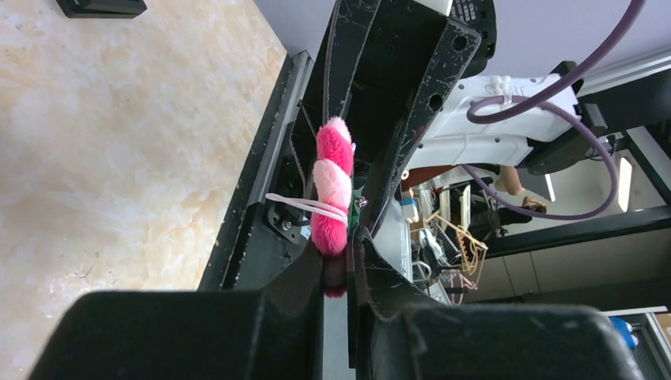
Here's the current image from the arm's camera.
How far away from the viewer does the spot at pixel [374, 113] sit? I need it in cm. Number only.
21
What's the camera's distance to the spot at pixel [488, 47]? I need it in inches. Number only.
10
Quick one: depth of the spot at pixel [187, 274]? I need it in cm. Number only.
31
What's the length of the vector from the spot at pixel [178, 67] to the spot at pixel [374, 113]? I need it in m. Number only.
0.27
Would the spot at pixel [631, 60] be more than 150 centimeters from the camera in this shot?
nope
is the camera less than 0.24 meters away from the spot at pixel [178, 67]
nope
